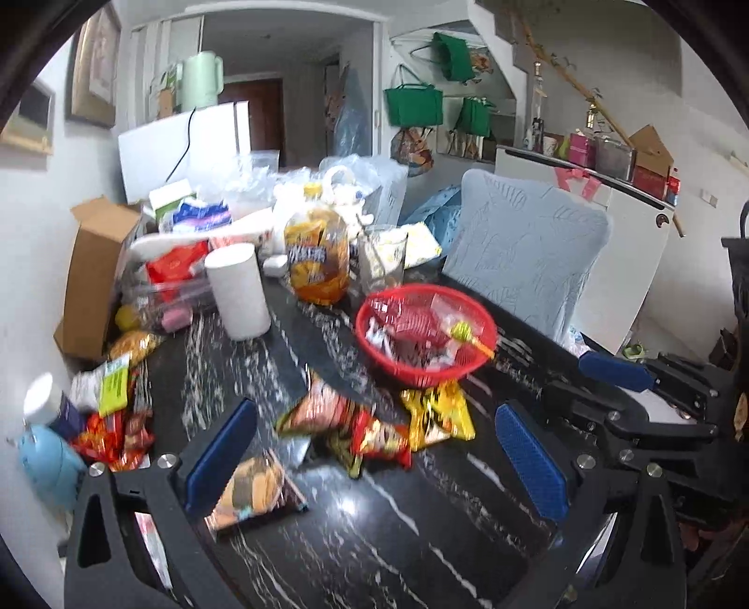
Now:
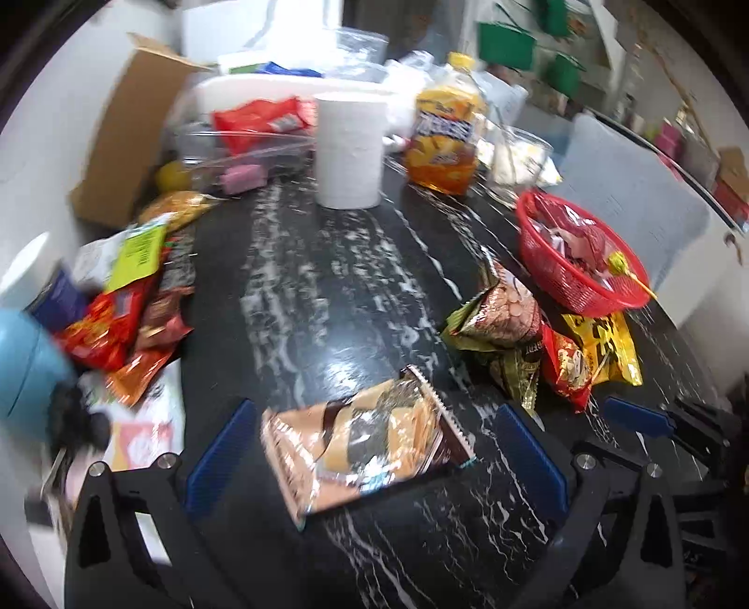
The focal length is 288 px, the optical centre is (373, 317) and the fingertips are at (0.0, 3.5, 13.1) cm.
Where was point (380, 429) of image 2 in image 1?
[248, 486]
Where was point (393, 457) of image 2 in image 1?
[254, 501]
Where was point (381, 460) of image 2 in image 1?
[248, 503]
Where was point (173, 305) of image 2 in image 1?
[141, 422]
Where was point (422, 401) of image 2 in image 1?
[270, 470]
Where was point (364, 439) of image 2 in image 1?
[240, 491]
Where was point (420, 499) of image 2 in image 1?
[281, 527]
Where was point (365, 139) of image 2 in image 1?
[243, 290]
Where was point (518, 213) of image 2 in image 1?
[356, 321]
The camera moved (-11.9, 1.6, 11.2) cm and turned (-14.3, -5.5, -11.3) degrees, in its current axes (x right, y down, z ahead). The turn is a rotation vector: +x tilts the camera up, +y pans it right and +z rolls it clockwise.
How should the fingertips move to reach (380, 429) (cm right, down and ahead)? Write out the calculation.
Same point in image 1: (248, 486)
Lens distortion: too large to triangulate
Depth by eye: about 14.0 cm
Right of the camera: about 0.4 cm
Down from the camera: about 5.8 cm
Offset = (right, down, depth) - fingertips = (0.4, 5.8, 14.0) - (0.0, 3.5, 13.1) = (0.4, 2.3, 0.9) cm
Between the fingers? no
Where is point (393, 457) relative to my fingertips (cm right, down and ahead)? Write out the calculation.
Same point in image 1: (254, 501)
Lens distortion: too large to triangulate
Depth by eye: about 13.1 cm
Right of the camera: about 1.0 cm
Down from the camera: about 7.0 cm
Offset = (right, down, depth) - fingertips = (1.0, 7.0, 13.1) - (0.0, 3.5, 13.1) = (1.0, 3.5, 0.0) cm
Between the fingers? no
